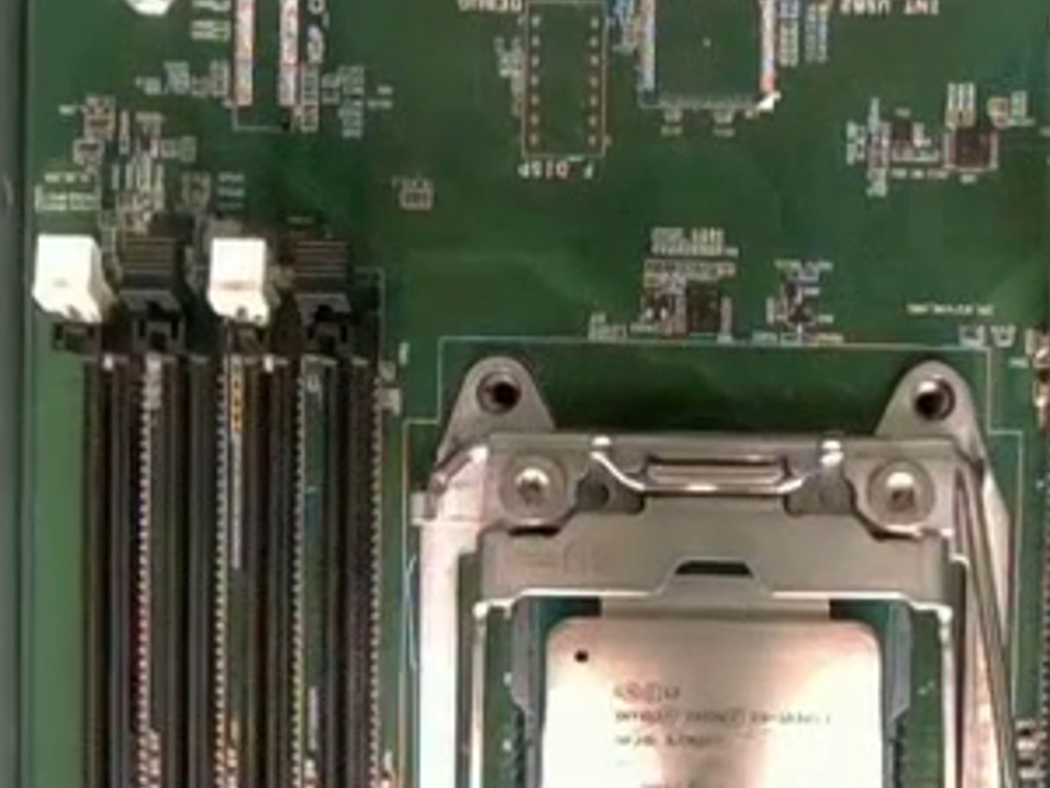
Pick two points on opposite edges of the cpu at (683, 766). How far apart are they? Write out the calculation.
Physical span ≈ 4.5 cm
Edges: (533, 764), (886, 771)
Span in pixels = √((886 − 533)² + (771 − 764)²) = 353 px
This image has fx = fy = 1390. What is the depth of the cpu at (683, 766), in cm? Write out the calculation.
Depth = focal length × physical span / span in pixels = 1390 × 4.5 / 353 = 17.7 cm
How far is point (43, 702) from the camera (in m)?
0.183
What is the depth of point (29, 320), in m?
0.182
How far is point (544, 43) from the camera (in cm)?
18.1
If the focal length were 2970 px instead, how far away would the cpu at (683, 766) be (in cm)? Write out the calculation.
Depth = focal length × physical span / span in pixels = 2970 × 4.5 / 353 = 37.9 cm
